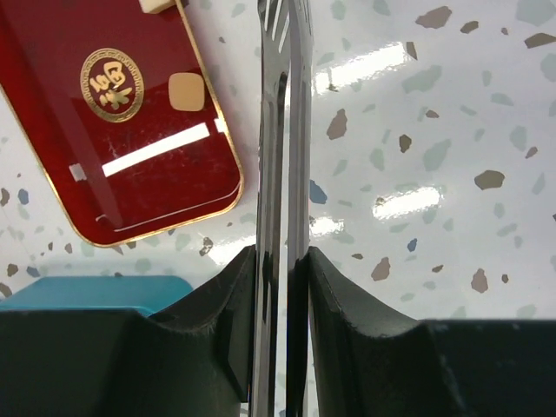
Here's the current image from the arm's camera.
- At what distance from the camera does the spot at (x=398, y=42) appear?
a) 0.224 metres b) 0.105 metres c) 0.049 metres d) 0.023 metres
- a
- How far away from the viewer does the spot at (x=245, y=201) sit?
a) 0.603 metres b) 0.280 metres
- b
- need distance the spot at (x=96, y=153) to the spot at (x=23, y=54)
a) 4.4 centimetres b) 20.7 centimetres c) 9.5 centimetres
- c
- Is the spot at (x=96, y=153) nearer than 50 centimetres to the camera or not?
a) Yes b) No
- a
